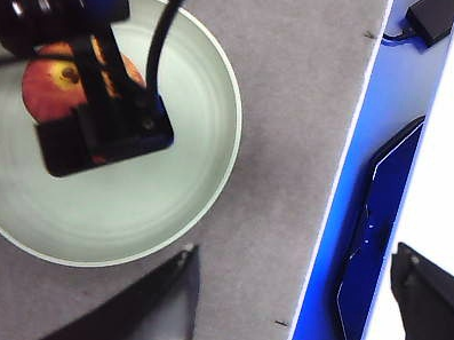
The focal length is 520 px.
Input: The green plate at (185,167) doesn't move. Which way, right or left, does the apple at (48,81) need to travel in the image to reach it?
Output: Right
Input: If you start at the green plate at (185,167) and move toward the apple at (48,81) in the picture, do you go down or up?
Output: Up
